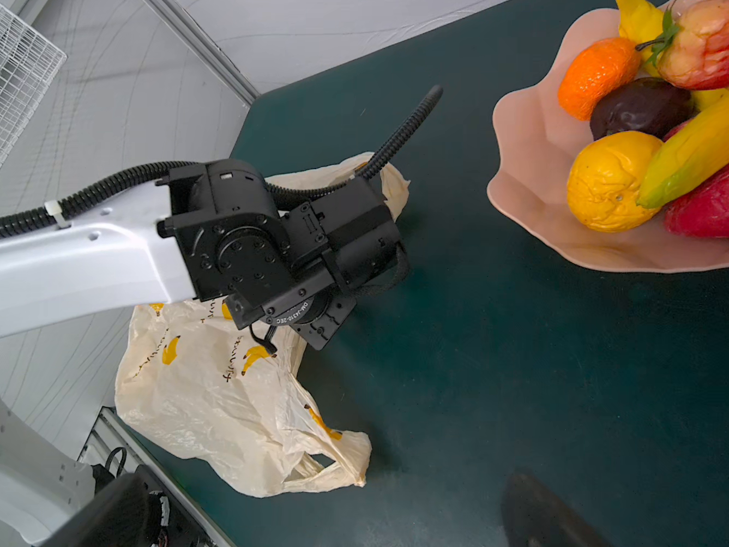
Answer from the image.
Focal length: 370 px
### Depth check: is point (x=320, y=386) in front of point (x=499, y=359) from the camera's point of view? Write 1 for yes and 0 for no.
0

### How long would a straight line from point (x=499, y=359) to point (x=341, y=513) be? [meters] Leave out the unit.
0.203

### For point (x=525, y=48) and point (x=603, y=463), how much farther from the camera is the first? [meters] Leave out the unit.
0.199

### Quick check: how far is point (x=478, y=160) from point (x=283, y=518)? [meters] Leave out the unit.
0.426

